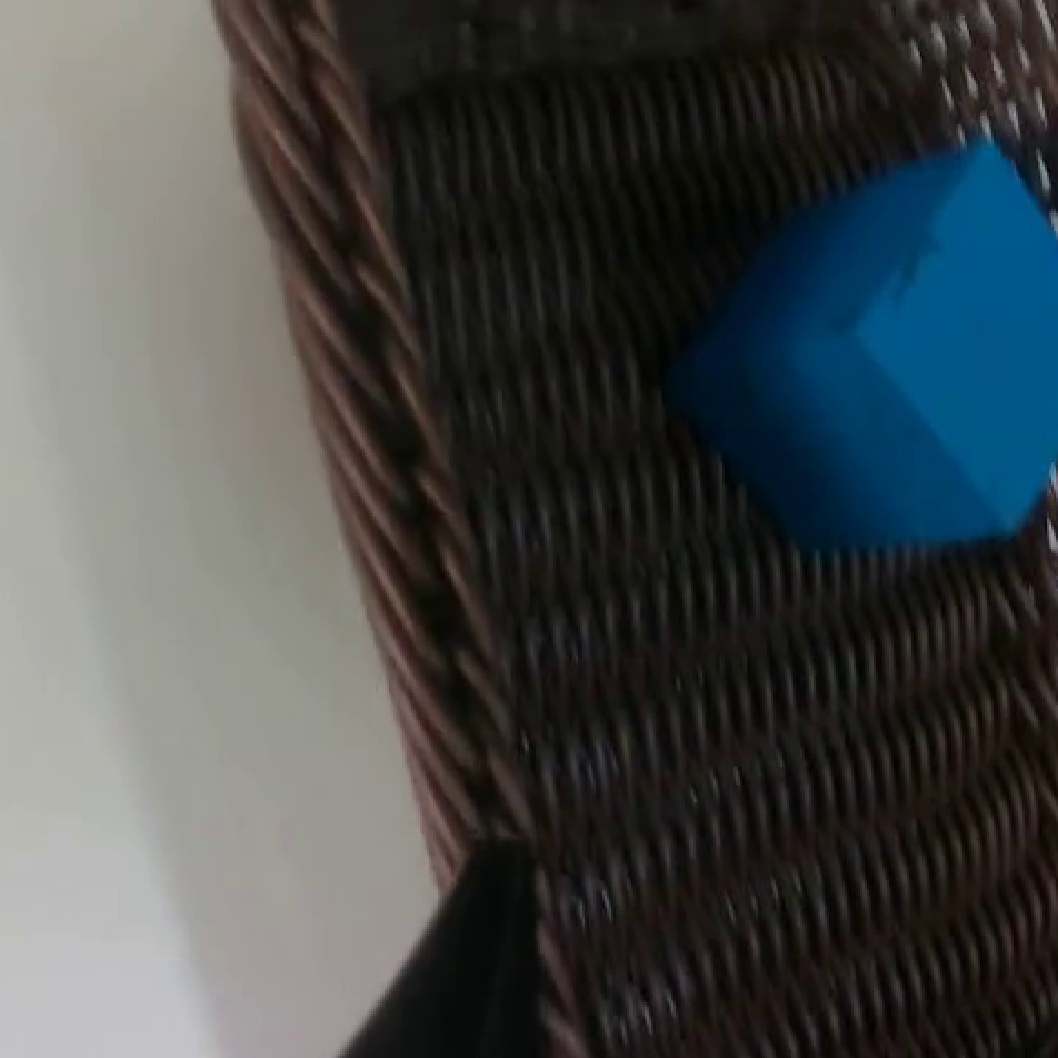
Question: Could you tell me the width of the small blue block in cm?
Answer: Something like 6.8 cm.

Question: Estimate the real-world distance between the small blue block at column 901, row 367 and the basket at column 847, row 810. Use cm.
Answer: It's about 10.1 cm.

Question: closer to camera: the small blue block or the basket?
Answer: Should be the small blue block.

